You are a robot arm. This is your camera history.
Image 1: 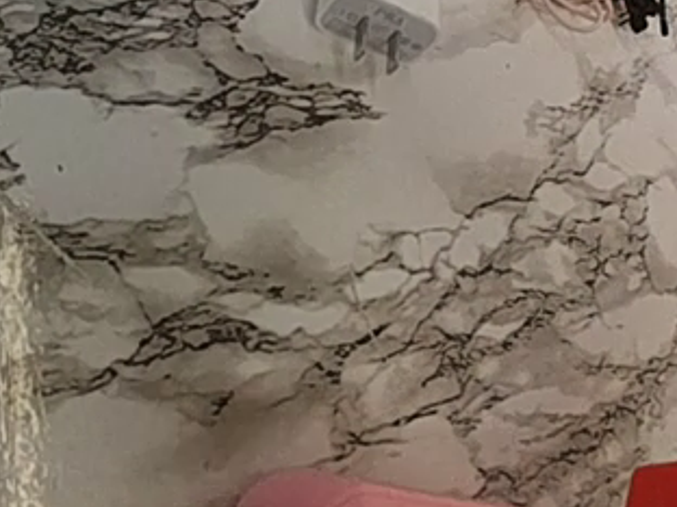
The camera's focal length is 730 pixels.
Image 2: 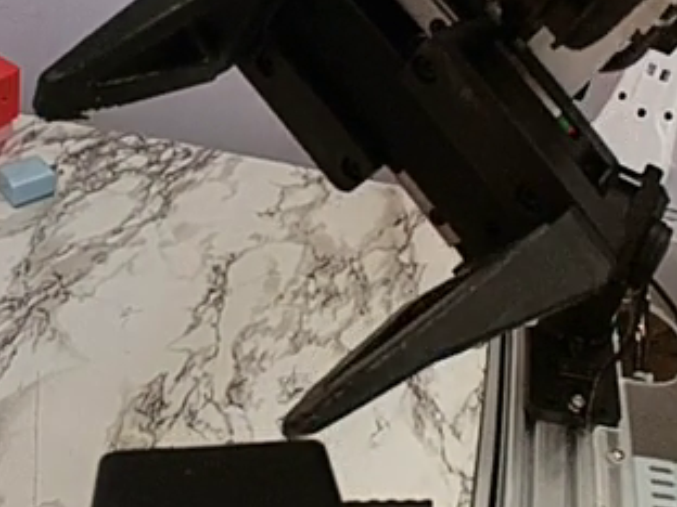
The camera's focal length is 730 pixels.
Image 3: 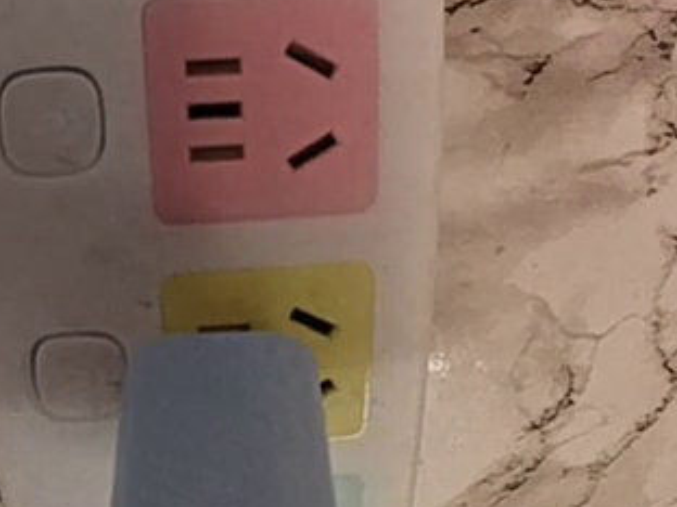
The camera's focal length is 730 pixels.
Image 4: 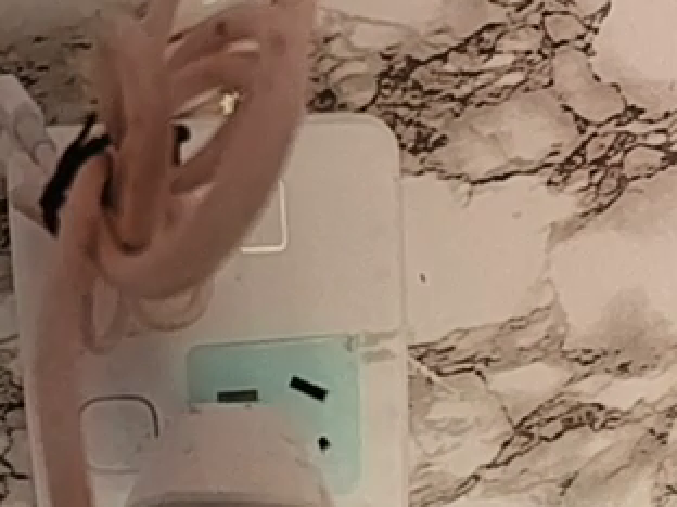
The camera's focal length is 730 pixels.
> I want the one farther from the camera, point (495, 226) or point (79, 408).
Farther: point (495, 226)
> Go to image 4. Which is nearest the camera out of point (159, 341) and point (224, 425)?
Point (224, 425) is the nearer one.
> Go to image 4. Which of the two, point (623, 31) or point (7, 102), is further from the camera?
Point (623, 31) is deeper.
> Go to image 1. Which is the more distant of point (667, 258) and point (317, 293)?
Point (667, 258) lies farther out.
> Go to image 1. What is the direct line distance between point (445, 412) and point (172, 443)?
I get 8.7 cm.
